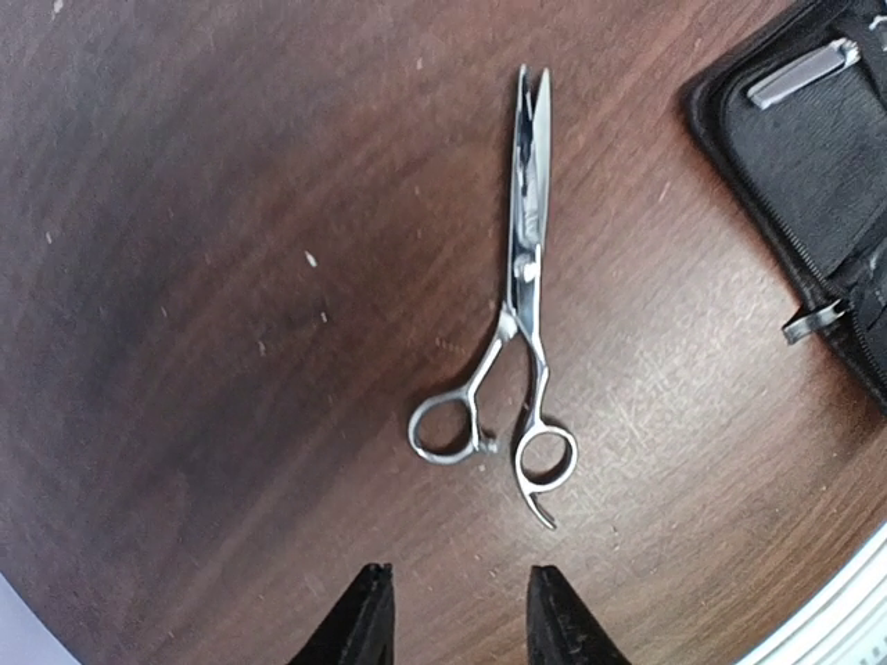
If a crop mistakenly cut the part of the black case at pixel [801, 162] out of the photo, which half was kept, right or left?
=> Left
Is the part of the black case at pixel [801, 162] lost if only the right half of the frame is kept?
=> No
